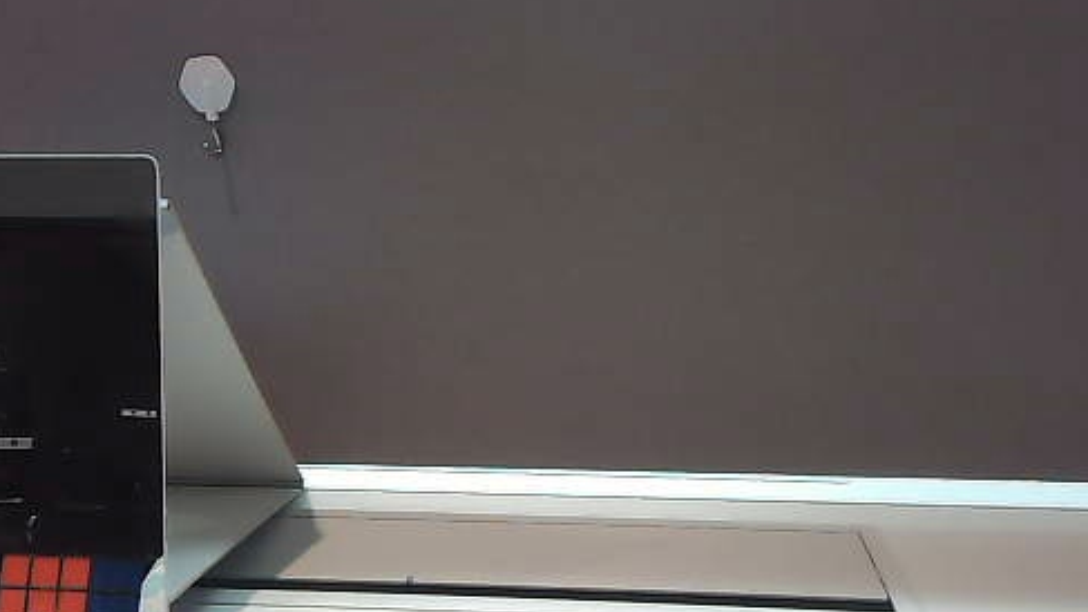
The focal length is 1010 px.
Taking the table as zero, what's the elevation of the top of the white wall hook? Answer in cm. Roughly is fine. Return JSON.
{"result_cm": 26}
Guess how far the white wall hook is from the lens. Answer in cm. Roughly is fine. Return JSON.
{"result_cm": 57}
